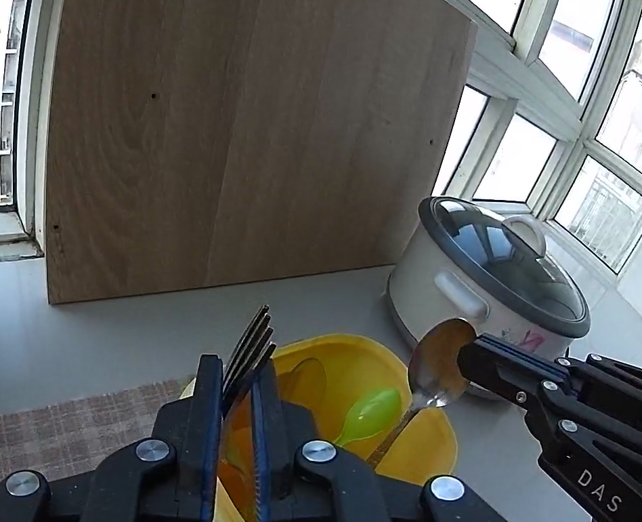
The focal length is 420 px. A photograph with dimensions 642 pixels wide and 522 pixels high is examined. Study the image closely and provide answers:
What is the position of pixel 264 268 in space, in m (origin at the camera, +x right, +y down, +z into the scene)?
(-0.068, 0.008, 0.498)

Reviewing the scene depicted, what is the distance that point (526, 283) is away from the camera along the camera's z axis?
44.4 cm

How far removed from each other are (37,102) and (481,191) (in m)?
1.148

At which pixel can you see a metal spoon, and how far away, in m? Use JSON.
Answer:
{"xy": [437, 372], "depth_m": 0.196}

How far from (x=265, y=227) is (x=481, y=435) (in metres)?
0.350

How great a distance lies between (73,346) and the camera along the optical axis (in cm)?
31.6

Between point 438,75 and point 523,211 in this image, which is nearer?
point 438,75

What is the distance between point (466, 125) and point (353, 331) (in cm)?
63.2

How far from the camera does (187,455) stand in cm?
7.6

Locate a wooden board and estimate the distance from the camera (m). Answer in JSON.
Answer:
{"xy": [249, 107], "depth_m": 0.377}

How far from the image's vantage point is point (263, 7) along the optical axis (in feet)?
1.089

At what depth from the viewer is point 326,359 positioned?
25.3 centimetres

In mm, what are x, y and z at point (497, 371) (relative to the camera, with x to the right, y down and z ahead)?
(78, 47, 166)

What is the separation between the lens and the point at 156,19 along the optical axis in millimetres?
279

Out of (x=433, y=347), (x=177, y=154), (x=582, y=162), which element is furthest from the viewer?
(x=582, y=162)

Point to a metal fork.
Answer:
(252,340)

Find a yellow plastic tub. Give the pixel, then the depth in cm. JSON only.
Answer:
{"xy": [372, 365], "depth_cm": 25.8}

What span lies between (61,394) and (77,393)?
0.52 inches

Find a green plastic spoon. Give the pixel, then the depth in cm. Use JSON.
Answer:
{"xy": [372, 411], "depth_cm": 24.1}

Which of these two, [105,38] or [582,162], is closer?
[105,38]

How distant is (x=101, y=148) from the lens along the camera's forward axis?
0.998ft

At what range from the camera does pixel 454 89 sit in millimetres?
566
